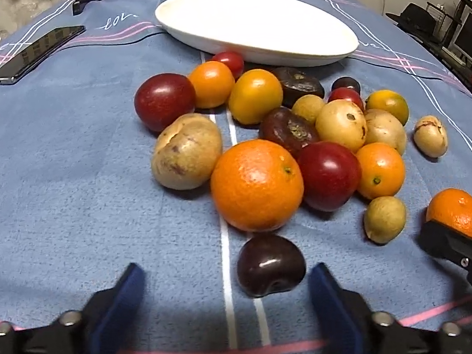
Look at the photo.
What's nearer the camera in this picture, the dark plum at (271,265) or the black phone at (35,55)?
The dark plum.
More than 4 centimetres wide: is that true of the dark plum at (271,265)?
No.
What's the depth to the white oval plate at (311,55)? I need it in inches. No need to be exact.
8 inches.
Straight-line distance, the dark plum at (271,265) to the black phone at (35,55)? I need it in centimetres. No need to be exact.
37 centimetres.
